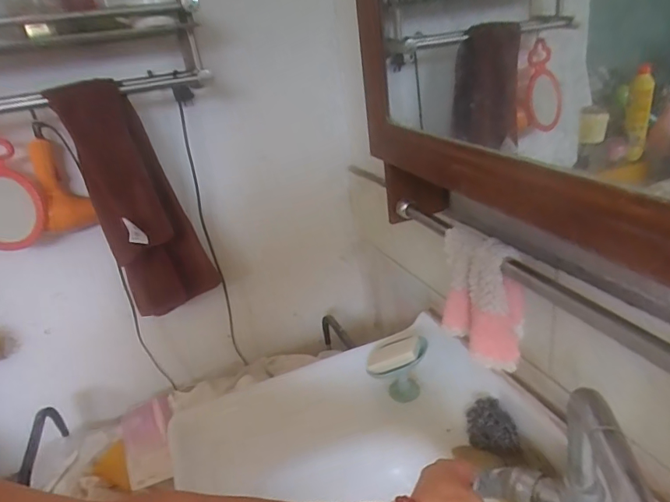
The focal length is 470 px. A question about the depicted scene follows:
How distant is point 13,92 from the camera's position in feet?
2.450

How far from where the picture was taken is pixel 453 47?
954 mm

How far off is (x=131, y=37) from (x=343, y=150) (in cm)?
47.4

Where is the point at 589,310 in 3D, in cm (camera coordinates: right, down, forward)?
(20.7, 4.8, 38.0)

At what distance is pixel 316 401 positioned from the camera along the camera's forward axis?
73.6 cm

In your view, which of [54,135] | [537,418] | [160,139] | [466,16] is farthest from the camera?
[466,16]

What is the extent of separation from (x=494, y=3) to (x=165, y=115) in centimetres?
72.5

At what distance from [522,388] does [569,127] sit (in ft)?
2.828

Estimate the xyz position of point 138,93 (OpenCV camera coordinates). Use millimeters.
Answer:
(-344, -275, 818)

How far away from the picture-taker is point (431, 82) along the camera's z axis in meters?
1.012

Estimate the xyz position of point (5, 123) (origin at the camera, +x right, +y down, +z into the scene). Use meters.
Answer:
(-0.540, -0.208, 0.764)

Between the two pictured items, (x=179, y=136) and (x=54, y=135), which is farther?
(x=179, y=136)

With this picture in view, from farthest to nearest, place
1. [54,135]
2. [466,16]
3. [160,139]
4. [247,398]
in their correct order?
1. [466,16]
2. [160,139]
3. [54,135]
4. [247,398]

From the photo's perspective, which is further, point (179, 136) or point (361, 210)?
point (361, 210)

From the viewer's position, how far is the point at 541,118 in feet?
3.610

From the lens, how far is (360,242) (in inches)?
41.09

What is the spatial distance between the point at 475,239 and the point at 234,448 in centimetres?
47.0

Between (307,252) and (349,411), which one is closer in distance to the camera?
(349,411)

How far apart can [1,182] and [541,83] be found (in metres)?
1.102

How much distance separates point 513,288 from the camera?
0.494 metres

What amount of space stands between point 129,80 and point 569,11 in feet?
3.022

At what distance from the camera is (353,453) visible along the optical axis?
70.0cm

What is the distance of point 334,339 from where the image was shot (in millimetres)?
1060
